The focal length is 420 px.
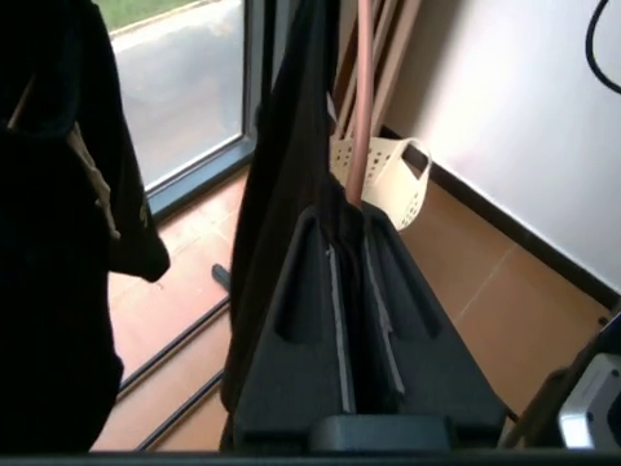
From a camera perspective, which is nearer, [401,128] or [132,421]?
[132,421]

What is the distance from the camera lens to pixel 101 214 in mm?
479

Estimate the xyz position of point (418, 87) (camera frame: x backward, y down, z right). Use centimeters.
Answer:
(-145.3, -51.5, 37.9)

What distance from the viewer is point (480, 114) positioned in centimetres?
141.1

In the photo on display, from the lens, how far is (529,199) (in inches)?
59.33

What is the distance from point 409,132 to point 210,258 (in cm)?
88.5

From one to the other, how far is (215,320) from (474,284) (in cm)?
94.4

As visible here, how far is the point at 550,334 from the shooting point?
1.451 m

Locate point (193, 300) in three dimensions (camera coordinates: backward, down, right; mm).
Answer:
(-1362, 222, -386)

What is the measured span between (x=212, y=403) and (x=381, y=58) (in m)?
1.149

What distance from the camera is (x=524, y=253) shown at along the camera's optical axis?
164.2cm

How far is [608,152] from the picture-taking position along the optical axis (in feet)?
4.010

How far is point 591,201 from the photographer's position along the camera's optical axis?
4.418 ft

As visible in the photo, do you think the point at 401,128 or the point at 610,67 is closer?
the point at 610,67

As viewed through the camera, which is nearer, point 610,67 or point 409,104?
point 610,67

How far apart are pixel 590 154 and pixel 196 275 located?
4.333ft

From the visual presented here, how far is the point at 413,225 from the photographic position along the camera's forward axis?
1.672m

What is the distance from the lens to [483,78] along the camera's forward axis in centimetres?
132.2

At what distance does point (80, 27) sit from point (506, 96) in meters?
1.280

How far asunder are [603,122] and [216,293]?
1291 mm

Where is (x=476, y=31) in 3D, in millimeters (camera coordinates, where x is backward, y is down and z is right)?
(-1235, -608, 500)
